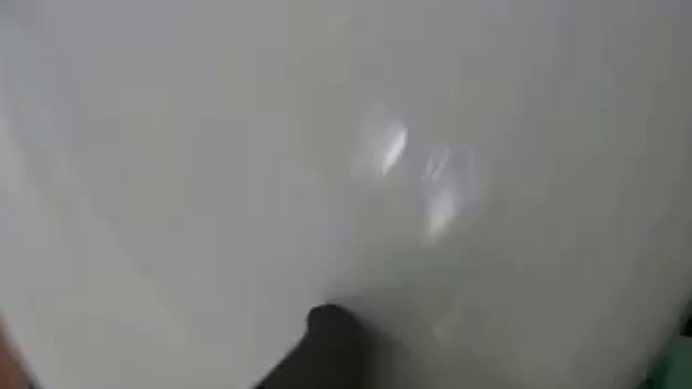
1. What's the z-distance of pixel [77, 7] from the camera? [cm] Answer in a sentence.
From the lens, pixel [77, 7] is about 16.9 cm away.
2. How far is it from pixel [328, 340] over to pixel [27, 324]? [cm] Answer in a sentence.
The Euclidean distance from pixel [328, 340] to pixel [27, 324] measures 12.3 cm.
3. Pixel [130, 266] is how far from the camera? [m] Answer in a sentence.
From where the picture was taken, pixel [130, 266] is about 0.169 m away.
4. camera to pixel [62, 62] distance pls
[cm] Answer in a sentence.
Relative to the camera, pixel [62, 62] sits at a depth of 17.3 cm.
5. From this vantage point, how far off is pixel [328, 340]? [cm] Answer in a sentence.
From the viewpoint of this photo, pixel [328, 340] is 9.1 cm away.
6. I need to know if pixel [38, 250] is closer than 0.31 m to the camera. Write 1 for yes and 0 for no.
1
